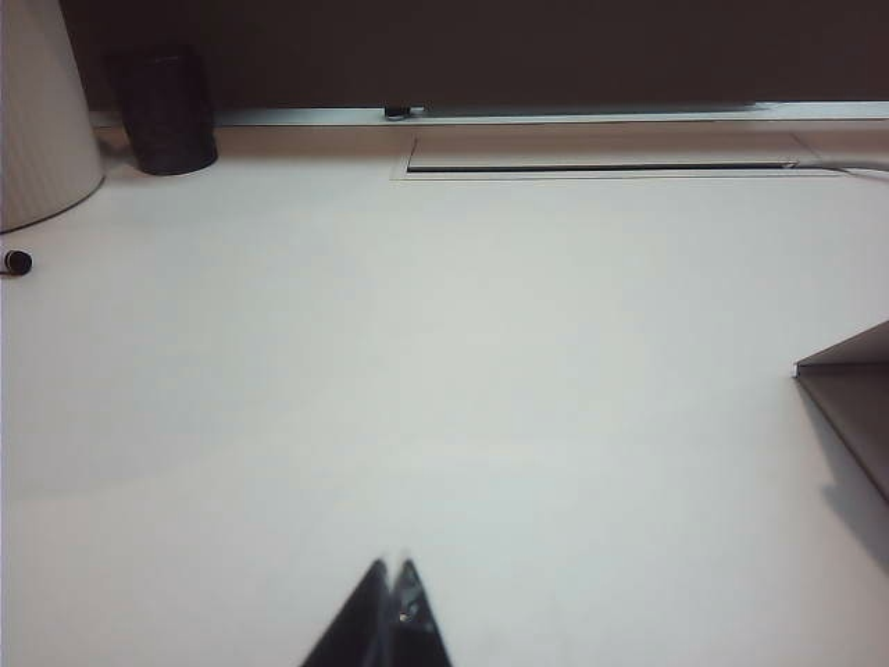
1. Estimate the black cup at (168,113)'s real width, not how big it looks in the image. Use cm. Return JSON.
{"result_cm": 7.9}
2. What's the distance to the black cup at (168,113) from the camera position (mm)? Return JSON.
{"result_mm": 559}
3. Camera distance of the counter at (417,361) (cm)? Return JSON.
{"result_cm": 34.0}
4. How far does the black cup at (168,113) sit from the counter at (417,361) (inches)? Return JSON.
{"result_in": 15.1}
